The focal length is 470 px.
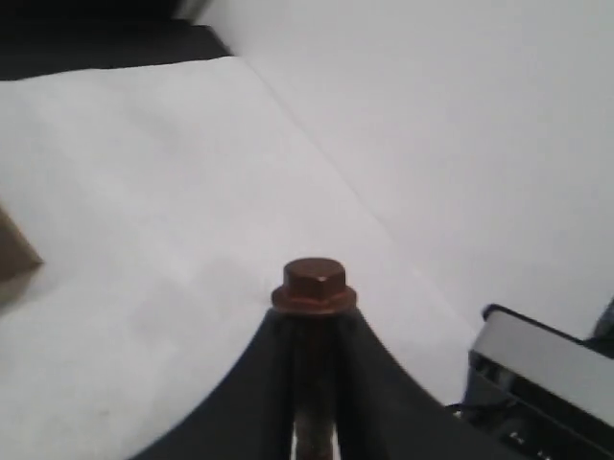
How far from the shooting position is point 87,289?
37.2 cm

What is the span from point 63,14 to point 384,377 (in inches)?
24.35

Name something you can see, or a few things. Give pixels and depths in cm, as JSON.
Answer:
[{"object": "copper bolt", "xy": [315, 285], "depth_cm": 10.5}]

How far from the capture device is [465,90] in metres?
0.60

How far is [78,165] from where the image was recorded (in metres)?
0.44

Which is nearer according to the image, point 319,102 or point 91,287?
point 91,287

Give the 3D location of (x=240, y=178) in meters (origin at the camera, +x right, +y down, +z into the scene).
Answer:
(-0.085, -0.039, 0.597)

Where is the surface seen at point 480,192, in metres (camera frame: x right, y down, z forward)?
(0.232, -0.024, 0.640)

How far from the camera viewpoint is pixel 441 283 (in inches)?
28.15

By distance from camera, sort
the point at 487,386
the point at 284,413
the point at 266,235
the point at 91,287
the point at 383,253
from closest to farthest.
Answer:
the point at 284,413
the point at 487,386
the point at 91,287
the point at 266,235
the point at 383,253

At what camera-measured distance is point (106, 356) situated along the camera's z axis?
0.35 meters

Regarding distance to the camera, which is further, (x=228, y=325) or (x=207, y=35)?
(x=207, y=35)

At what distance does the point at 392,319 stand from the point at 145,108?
0.41 meters

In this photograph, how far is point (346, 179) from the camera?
28.42 inches

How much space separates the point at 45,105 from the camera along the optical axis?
0.46 m

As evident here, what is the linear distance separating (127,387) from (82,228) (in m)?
0.14

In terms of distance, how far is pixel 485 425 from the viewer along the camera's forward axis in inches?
8.66

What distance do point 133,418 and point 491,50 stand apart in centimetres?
53.1
